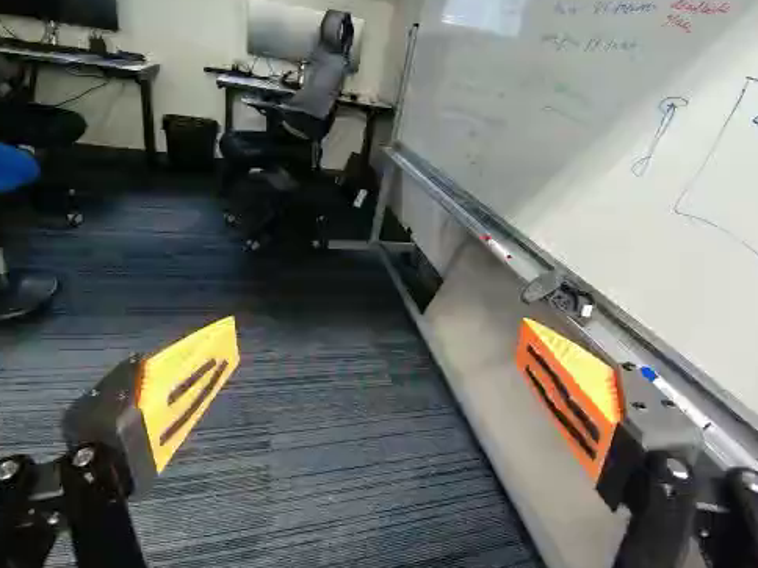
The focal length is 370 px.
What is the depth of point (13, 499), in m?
0.092
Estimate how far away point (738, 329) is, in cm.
56.2
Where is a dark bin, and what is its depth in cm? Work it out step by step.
Location: (191, 136)
Opposite edges: (191, 118), (191, 171)
Size in the image = 171 - 118 = 53 px
True size ≈ 39.7 cm
Distance from the camera = focal length · true size / size in the image = 370 · 39.7 / 53 = 277.2 cm
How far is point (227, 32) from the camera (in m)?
2.722
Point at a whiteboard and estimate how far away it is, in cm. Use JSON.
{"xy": [633, 74], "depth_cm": 72.6}
